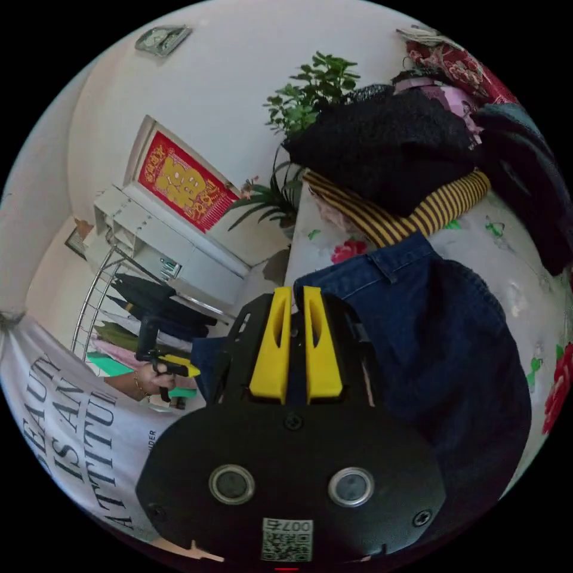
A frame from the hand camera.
distance between the point at (x=345, y=362) and the point at (x=169, y=364) (cm): 33.8
the point at (x=299, y=412) vs the point at (x=251, y=350) nearer camera: point at (x=299, y=412)
the point at (x=351, y=416) depth estimate (cm): 4.4
less depth (the point at (x=169, y=364) vs the point at (x=323, y=378)): point at (x=323, y=378)
